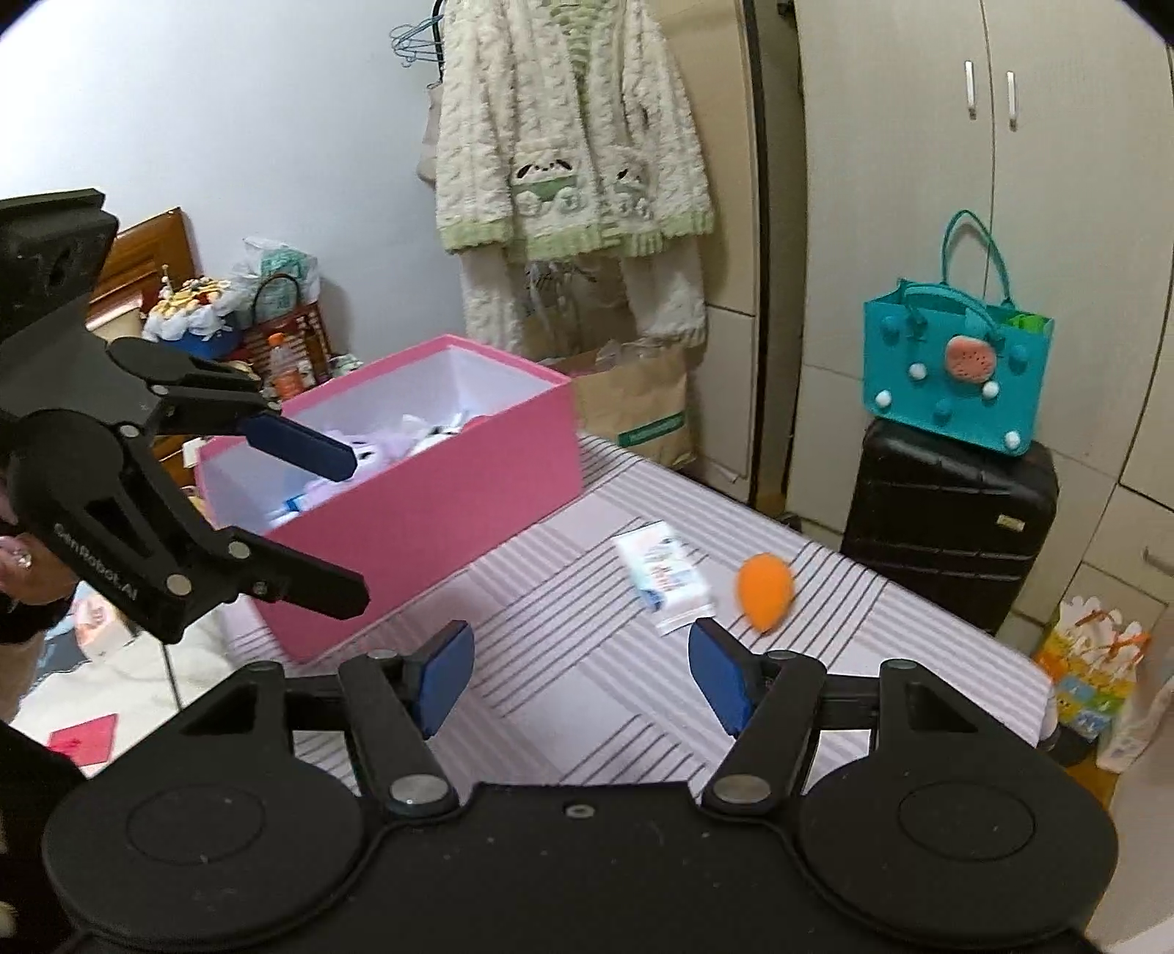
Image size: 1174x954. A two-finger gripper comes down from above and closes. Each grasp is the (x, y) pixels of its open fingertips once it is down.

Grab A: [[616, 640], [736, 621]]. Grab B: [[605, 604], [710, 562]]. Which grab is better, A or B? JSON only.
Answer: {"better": "B", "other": "slips"}

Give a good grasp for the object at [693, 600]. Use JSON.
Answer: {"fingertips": [[605, 591], [714, 572]]}

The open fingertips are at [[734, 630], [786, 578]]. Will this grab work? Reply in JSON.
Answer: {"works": true}

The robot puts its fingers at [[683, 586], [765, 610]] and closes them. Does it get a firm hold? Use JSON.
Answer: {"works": false, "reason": "finger_hits_object"}

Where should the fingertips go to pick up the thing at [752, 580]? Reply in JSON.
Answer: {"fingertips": [[720, 595], [803, 611]]}

